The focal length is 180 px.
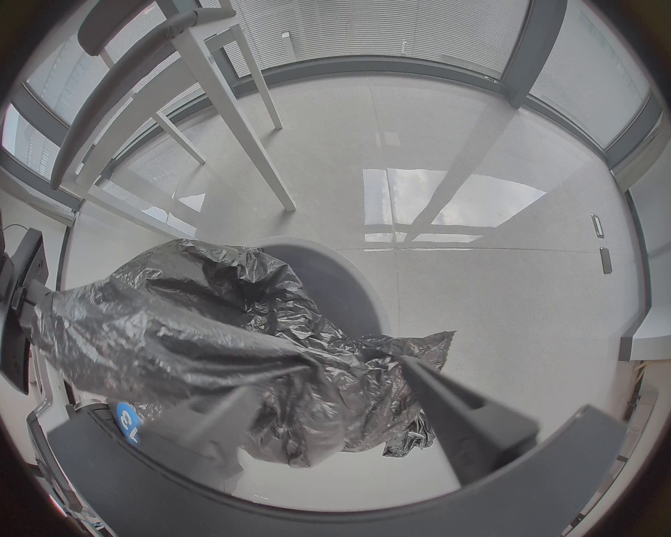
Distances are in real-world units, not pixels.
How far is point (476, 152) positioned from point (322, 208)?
554 millimetres

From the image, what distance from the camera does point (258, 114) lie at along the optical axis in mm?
602

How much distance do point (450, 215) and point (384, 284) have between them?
0.827ft

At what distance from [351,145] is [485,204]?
0.431 m

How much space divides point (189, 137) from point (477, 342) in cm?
143.8

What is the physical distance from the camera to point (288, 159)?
0.508 metres

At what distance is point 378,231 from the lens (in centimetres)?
42.1

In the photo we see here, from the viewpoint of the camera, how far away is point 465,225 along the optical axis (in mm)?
395

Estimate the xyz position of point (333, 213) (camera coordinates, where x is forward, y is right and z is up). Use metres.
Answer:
(0.445, -0.003, 0.142)

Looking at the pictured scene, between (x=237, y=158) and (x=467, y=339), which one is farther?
(x=237, y=158)

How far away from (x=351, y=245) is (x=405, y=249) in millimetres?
127

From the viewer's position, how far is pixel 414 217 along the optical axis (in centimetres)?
41.7

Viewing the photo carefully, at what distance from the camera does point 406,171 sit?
44.8 centimetres

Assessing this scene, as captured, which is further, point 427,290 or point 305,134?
point 305,134

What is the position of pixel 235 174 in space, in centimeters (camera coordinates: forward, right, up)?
(52.3, -33.7, 32.2)

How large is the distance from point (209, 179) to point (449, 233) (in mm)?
792

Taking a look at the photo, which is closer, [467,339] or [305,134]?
[467,339]

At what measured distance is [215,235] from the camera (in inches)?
18.51

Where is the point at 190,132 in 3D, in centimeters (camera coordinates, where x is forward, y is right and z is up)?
(67.1, -79.2, 75.1)

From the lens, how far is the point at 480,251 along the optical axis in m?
0.376

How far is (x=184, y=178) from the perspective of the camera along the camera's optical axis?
57.2cm
